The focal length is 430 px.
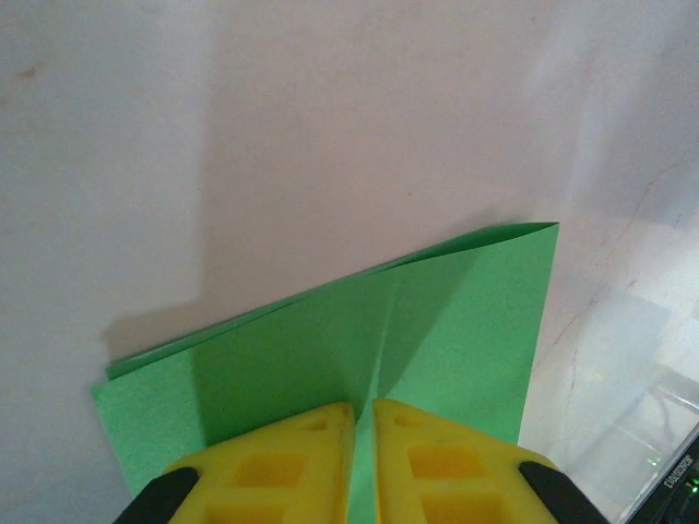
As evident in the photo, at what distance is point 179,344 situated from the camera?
66 mm

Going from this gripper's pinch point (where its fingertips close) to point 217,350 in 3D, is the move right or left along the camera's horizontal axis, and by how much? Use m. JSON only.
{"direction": "left", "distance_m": 0.023}

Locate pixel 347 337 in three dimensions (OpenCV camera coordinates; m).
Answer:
(0.000, 0.015, 0.085)

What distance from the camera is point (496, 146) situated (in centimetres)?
9.3

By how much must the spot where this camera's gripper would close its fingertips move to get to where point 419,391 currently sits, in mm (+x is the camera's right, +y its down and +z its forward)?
(16, -3, 12)

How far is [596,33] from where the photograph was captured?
0.101 m

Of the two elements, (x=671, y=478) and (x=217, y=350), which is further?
(x=671, y=478)

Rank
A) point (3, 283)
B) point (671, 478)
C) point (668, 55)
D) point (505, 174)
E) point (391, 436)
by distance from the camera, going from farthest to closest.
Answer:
point (671, 478) → point (668, 55) → point (505, 174) → point (391, 436) → point (3, 283)

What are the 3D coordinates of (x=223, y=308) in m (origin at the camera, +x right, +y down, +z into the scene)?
(-0.020, 0.007, 0.068)

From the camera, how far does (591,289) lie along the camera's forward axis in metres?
0.147

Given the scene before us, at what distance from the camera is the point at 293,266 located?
0.240ft

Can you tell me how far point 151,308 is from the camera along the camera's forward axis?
61mm

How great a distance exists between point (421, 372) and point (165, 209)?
70 mm

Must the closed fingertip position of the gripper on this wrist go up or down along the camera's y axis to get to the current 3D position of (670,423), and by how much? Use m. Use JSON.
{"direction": "down", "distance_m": 0.080}

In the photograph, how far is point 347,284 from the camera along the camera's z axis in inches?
3.14

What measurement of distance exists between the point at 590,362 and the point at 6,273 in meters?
0.185

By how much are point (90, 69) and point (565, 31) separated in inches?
3.71

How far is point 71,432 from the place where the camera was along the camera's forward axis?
60mm

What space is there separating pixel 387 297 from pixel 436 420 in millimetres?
25

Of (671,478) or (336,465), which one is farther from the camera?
(671,478)

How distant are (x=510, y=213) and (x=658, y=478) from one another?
0.380 metres

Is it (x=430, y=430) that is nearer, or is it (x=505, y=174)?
(x=430, y=430)

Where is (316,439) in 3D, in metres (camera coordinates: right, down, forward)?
(-0.006, 0.030, 0.072)

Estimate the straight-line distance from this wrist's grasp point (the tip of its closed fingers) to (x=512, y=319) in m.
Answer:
0.053

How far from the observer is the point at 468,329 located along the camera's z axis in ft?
0.352

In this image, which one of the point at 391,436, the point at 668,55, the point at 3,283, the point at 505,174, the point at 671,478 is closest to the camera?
the point at 3,283

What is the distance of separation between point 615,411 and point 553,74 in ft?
0.610
